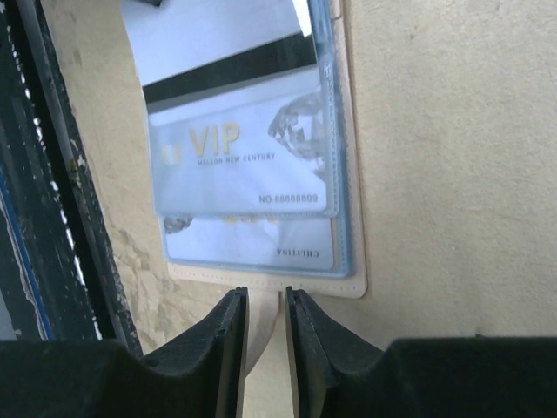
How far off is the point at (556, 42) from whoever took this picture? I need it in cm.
roughly 10 centimeters
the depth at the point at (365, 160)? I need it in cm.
roughly 14 centimeters
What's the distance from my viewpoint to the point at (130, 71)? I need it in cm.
roughly 19 centimeters
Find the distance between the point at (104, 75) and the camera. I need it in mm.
roughly 195 millimeters
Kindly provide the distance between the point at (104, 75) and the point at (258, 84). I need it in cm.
roughly 10 centimeters
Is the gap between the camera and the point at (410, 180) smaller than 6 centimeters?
no
